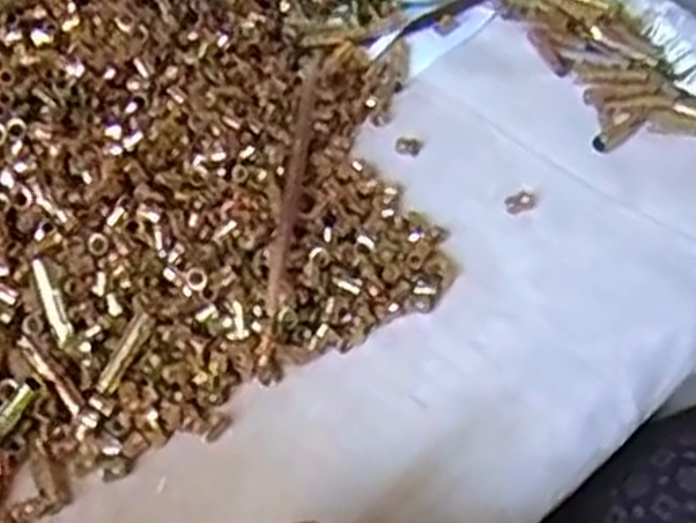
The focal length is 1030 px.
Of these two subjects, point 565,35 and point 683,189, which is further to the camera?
point 565,35

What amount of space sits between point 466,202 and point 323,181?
0.074 meters

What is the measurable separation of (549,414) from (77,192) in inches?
8.96

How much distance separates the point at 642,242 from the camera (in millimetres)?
503

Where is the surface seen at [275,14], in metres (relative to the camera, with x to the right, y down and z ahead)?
(-0.041, -0.139, 0.583)

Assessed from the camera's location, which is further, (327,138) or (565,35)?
(565,35)

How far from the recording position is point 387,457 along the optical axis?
0.436m

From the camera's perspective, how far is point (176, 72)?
1.658 ft

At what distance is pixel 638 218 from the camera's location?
514 mm

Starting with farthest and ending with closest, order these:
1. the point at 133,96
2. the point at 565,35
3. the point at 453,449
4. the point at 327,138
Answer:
the point at 565,35 > the point at 327,138 > the point at 133,96 > the point at 453,449

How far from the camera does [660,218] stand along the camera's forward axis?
512 mm

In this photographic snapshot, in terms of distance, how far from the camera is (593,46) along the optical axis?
595 millimetres

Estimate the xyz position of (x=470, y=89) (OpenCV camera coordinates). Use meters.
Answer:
(0.068, -0.095, 0.585)

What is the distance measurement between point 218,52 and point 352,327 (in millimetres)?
166

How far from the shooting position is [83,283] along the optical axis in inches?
17.88

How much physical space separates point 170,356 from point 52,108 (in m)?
0.125

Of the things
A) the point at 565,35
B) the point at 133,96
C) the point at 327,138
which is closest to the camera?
the point at 133,96

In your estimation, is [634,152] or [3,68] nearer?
[3,68]

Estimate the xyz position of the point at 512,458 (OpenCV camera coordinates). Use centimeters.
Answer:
(6.7, 8.1, 42.6)

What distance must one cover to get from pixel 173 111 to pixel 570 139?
0.683 feet

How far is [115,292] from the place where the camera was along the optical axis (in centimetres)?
45.6

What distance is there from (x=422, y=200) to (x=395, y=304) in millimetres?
72

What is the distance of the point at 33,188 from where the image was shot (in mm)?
455
